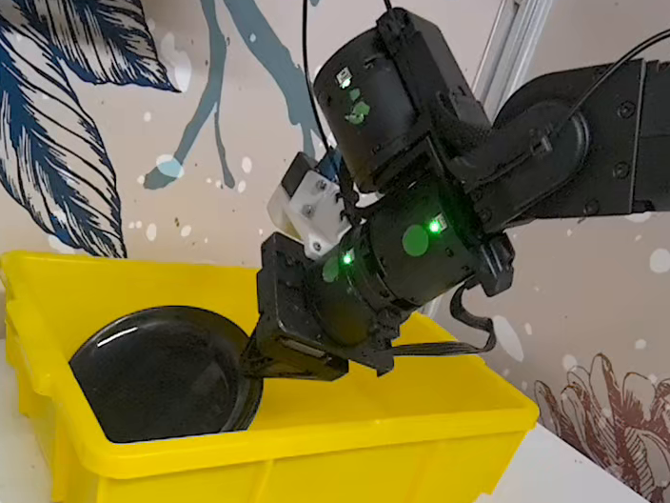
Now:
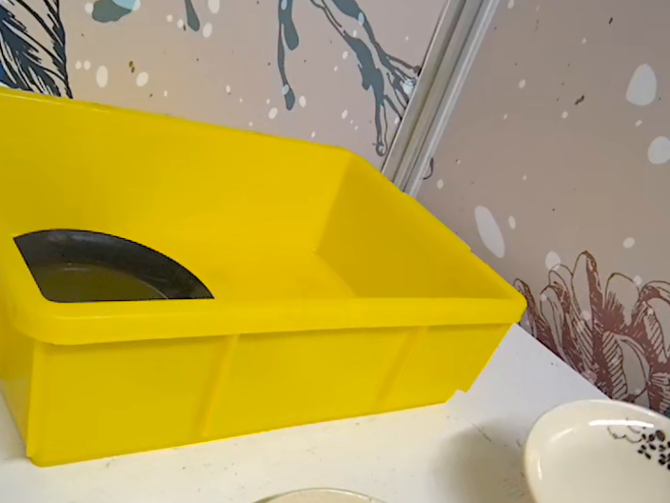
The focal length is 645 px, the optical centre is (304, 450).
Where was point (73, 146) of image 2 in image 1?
[128, 297]
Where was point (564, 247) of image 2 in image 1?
[580, 350]
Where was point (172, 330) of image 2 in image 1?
[216, 459]
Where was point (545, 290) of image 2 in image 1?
[565, 390]
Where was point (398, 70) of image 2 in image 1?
hidden
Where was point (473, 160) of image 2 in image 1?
hidden
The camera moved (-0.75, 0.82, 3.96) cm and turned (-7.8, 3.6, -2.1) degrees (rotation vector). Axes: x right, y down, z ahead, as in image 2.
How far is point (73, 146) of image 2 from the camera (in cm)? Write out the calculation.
In image 1: (128, 297)
Lens distortion: small, but non-square pixels can throw off triangulation
Depth ≈ 45.5 cm
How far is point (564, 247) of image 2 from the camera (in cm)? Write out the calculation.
In image 1: (580, 350)
Lens distortion: small, but non-square pixels can throw off triangulation
Depth ≈ 72.0 cm
